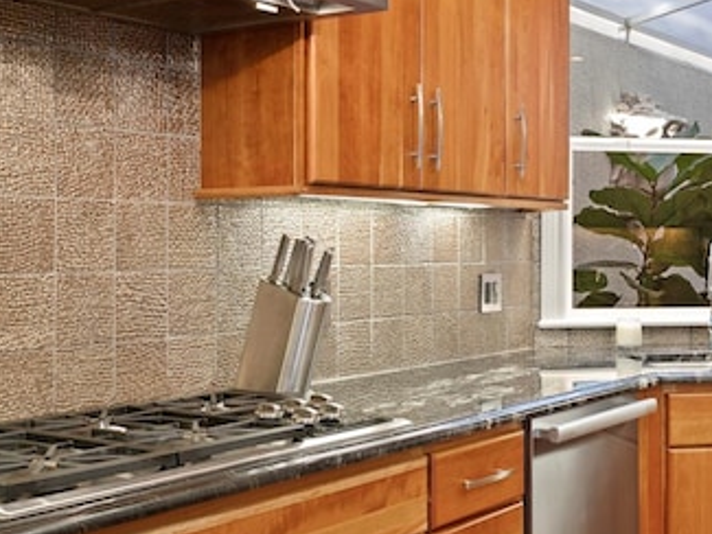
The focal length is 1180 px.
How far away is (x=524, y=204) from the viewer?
10.9 ft

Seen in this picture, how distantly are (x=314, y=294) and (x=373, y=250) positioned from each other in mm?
692

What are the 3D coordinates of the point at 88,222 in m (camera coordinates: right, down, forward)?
(-0.55, -0.09, 2.48)

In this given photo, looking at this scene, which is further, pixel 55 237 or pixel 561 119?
pixel 561 119

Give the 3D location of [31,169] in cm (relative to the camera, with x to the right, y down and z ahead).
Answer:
(-63, -19, 237)

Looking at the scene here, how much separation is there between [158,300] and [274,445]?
27.1 inches

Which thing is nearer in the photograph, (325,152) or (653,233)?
(325,152)

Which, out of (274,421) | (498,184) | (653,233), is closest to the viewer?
(274,421)

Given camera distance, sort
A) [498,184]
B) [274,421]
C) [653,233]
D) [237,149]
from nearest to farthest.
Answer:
[274,421] → [237,149] → [498,184] → [653,233]

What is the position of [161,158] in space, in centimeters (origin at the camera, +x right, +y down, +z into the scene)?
(-43, -24, 265)

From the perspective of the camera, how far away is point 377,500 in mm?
2213

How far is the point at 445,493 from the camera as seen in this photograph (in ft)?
7.93

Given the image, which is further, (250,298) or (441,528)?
(250,298)

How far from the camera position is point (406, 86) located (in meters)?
2.80

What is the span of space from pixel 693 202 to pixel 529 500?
1.74 metres

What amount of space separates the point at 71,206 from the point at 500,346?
1.71 metres

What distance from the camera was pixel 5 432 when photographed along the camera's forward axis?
215 centimetres

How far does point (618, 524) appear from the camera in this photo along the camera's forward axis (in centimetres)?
306

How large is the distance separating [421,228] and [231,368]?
2.70 ft

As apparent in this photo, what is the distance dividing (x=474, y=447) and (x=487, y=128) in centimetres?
95

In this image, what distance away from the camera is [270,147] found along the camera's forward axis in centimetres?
260

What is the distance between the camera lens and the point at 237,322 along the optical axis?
2.83 m

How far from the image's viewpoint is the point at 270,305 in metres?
2.56
